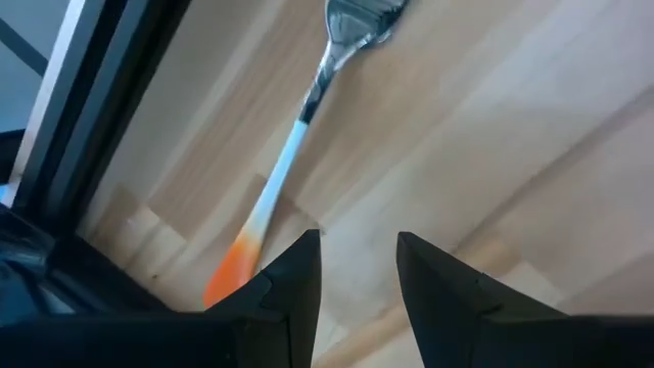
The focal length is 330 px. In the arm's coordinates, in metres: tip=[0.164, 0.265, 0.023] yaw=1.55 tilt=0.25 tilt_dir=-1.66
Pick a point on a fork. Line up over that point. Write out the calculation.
Fork: at (306, 112)
Spot straight below the gripper: (372, 211)
Gap right in the image ~ -0.024 m
Gap up in the image ~ 0.041 m
Image right, in the arm's axes = (cos(yaw), sin(yaw)) = (cos(1.55), sin(1.55)) = (0.021, 1.000)
Image up, in the arm's axes = (-sin(yaw), cos(yaw)) = (-1.000, 0.021)
Move = gap right * image right + gap up * image up = -0.024 * (0.021, 1.000) + 0.041 * (-1.000, 0.021) = (-0.042, -0.023) m
New position = tip + move = (0.164, 0.265) + (-0.042, -0.023) = (0.122, 0.242) m
Length of the move = sqrt((-0.042)**2 + (-0.023)**2) = 0.048 m
Lined up already (within 0.02 m)? 0.048 >= 0.02, so no
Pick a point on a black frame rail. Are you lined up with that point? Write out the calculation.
Black frame rail: at (92, 122)
Spot straight below the gripper: (372, 211)
Gap right in the image ~ -0.109 m
Gap up in the image ~ 0.037 m
Image right, in the arm's axes = (cos(yaw), sin(yaw)) = (cos(1.55), sin(1.55)) = (0.021, 1.000)
Image up, in the arm's axes = (-sin(yaw), cos(yaw)) = (-1.000, 0.021)
Move = gap right * image right + gap up * image up = -0.109 * (0.021, 1.000) + 0.037 * (-1.000, 0.021) = (-0.039, -0.108) m
New position = tip + move = (0.164, 0.265) + (-0.039, -0.108) = (0.125, 0.157) m
Length of the move = sqrt((-0.039)**2 + (-0.108)**2) = 0.115 m
Lined up (within 0.02 m)? 0.115 >= 0.02, so no
